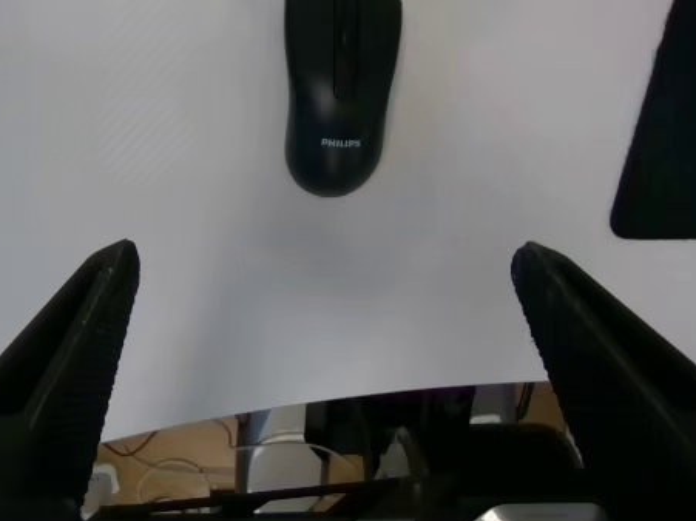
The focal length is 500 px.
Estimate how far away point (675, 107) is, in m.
0.292
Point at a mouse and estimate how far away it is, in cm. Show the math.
Pixel: (343, 31)
Endpoints: (289, 98), (388, 98)
Size in the image = 388 - 289 = 99 px
True size ≈ 5.1 cm
Depth = focal length · true size / size in the image = 500 · 5.1 / 99 = 25.8 cm
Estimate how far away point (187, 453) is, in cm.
130.6
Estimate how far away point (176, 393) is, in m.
0.357
